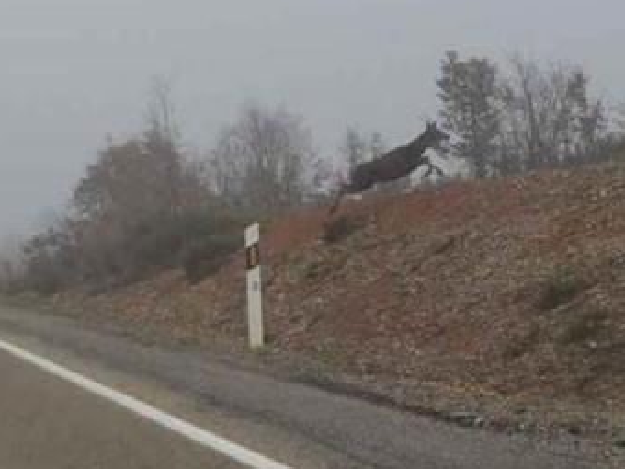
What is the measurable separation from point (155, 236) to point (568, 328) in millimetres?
19465

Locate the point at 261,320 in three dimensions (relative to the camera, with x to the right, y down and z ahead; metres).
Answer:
(-0.67, 1.17, 18.01)

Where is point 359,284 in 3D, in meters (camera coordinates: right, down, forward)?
(0.69, 0.73, 19.26)

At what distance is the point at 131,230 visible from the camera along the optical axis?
111ft

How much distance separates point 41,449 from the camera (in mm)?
8446

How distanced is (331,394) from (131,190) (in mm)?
34081

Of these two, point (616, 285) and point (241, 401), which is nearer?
point (241, 401)

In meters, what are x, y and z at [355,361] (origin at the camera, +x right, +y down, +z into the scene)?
(0.49, 1.42, 14.70)

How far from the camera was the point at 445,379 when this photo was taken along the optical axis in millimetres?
12793

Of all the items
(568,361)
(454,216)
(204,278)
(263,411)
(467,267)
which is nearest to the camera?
(263,411)

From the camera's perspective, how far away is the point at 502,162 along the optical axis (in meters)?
41.0

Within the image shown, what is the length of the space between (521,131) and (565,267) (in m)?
30.4

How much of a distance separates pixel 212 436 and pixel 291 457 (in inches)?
40.3

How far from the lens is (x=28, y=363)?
14.1m

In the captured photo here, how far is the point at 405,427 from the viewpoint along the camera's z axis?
871 centimetres

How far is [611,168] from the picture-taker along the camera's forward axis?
1941 centimetres

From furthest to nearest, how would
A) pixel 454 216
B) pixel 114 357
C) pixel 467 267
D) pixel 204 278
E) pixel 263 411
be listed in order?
pixel 204 278 > pixel 454 216 > pixel 467 267 > pixel 114 357 > pixel 263 411

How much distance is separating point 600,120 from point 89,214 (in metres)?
17.9

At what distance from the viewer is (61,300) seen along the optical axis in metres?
32.0

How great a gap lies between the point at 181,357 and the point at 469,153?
28801 millimetres

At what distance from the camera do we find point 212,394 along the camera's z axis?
10821 millimetres

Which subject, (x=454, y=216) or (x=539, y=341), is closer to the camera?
(x=539, y=341)
